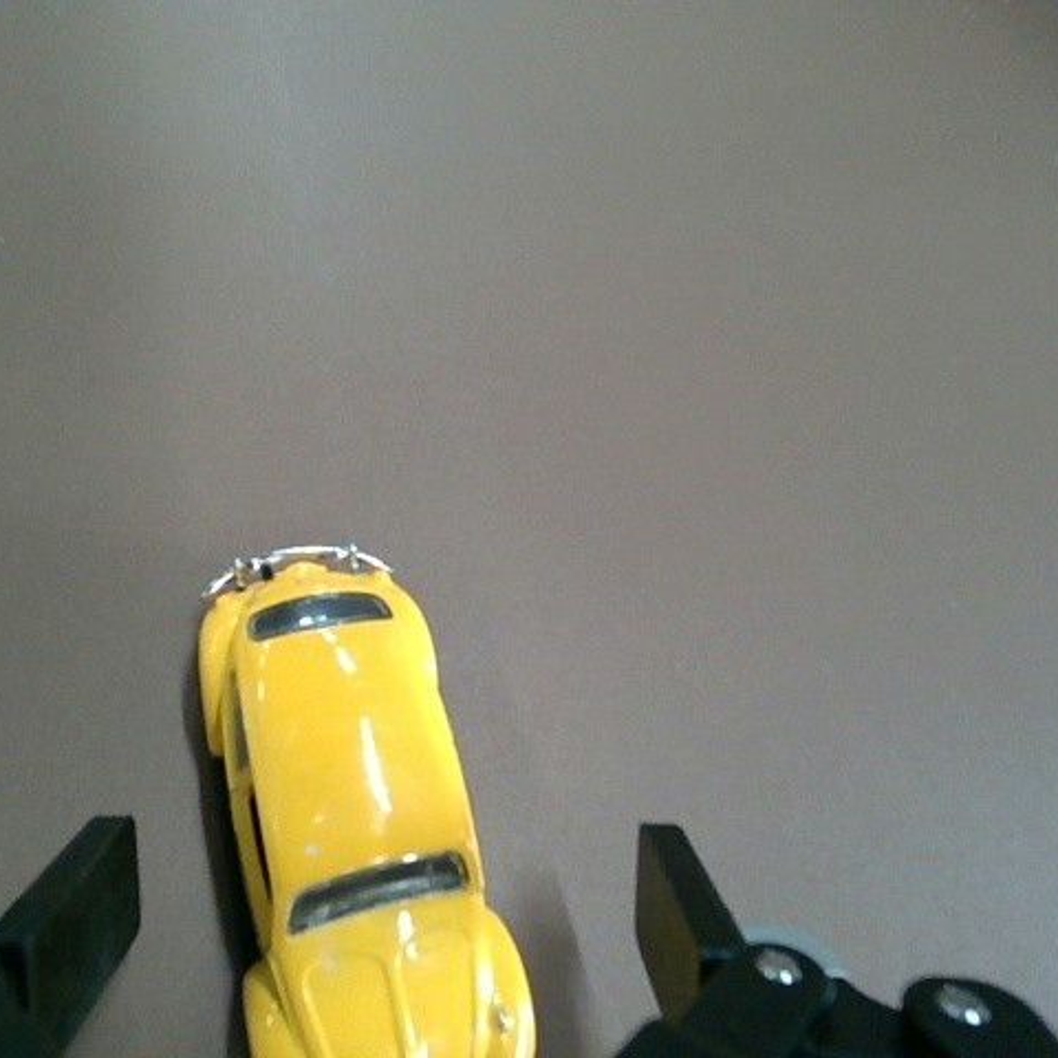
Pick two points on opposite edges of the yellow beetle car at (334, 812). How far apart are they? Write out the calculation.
True span ≈ 4.1 cm
Opposite edges: (234, 826), (466, 794)
Span in pixels = √((466 − 234)² + (826 − 794)²) = 234 px
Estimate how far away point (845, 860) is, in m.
0.190
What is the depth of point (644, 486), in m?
0.230
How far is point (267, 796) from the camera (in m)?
0.144
